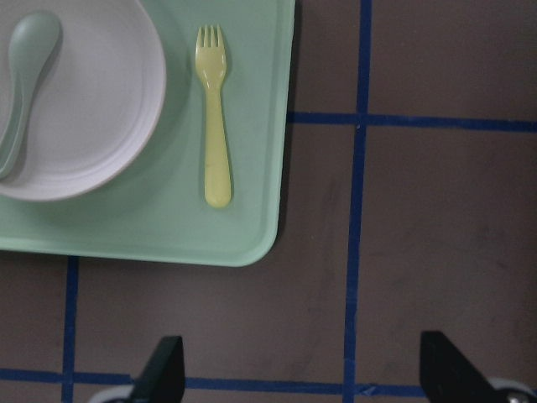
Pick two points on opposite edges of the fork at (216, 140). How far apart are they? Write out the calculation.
Actual span ≈ 15.6 cm
Edge pixels: (208, 26), (221, 207)
Span in pixels = √((221 − 208)² + (207 − 26)²) = 181 px
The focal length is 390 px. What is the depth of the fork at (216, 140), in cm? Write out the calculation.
Depth = focal length × actual span ÷ span in pixels = 390 × 15.6 ÷ 181 = 33.6 cm
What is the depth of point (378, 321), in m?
0.336
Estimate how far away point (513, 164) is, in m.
0.335
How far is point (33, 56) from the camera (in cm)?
31.6
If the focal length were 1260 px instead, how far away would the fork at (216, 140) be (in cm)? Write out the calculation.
Depth = focal length × actual span ÷ span in pixels = 1260 × 15.6 ÷ 181 = 108.6 cm
